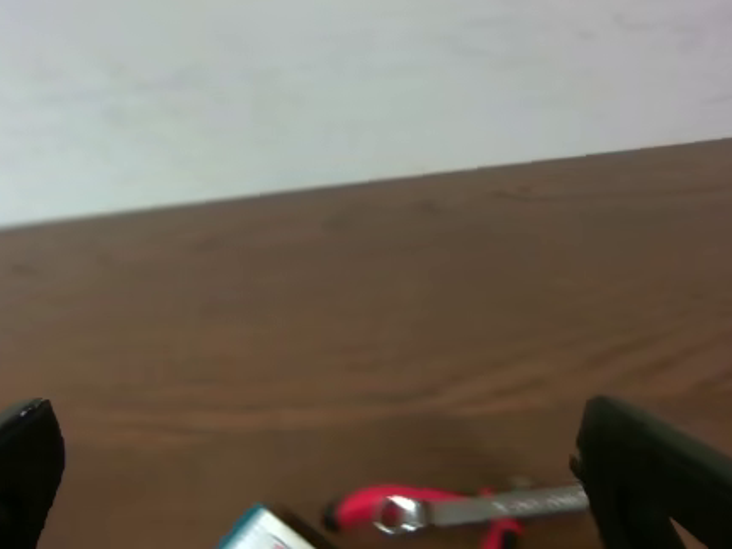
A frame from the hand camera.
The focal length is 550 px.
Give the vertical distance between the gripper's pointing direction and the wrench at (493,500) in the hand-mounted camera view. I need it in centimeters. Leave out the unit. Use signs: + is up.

-14.4

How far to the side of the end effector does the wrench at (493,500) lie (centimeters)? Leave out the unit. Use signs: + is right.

8.5

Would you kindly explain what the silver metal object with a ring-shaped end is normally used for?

It is normally used for tightening or loosening nuts and bolts.

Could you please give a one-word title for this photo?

Tools

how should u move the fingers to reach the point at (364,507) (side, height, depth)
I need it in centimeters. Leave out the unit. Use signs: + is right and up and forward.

2.6, -15.6, 11.6

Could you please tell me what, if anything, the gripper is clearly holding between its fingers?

Nothing between its fingers

